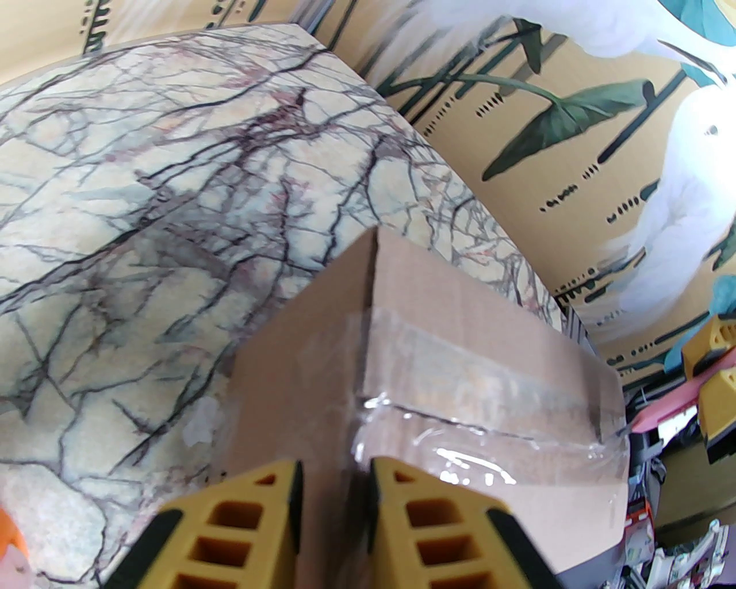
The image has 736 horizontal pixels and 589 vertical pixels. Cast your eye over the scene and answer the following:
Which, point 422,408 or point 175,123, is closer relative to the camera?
point 422,408

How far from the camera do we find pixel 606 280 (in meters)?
0.552

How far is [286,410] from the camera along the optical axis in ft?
0.437

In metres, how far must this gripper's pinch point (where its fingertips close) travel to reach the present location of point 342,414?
0.015

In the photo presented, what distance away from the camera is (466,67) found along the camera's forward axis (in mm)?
509

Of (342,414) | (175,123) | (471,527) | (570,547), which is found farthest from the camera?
(175,123)

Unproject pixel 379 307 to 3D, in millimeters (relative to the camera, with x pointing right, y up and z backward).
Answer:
(14, -7, -115)

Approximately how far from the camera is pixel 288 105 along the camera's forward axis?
41.9 cm

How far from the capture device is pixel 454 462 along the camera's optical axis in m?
0.105

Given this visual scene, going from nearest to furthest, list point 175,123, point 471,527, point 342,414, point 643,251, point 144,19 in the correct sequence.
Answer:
point 471,527 → point 342,414 → point 175,123 → point 144,19 → point 643,251

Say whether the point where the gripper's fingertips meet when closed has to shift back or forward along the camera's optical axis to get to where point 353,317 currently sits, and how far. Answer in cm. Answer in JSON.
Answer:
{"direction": "forward", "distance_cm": 2.6}

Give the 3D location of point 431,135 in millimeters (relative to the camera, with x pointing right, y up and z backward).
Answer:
(167, 252, -609)

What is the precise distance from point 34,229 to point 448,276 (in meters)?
0.269

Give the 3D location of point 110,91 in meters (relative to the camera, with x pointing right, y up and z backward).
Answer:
(-0.220, 0.189, -0.291)

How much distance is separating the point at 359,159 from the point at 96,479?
0.413m

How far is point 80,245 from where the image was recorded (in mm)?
225

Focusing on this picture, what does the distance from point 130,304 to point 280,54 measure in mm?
417

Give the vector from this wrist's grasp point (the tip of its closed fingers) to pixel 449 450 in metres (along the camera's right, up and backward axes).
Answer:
(0.041, -0.005, -0.014)

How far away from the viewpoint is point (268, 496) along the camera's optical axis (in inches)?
2.70

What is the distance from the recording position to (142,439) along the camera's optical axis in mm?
198

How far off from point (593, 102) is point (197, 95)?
0.548 meters

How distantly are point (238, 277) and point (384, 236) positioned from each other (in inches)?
7.03

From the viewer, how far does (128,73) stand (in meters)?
0.312

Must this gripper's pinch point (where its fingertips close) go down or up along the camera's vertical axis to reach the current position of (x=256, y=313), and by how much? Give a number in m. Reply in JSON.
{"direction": "up", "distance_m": 0.023}

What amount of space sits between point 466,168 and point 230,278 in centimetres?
48.4

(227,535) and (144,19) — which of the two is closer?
(227,535)

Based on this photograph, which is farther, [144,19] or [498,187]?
[498,187]
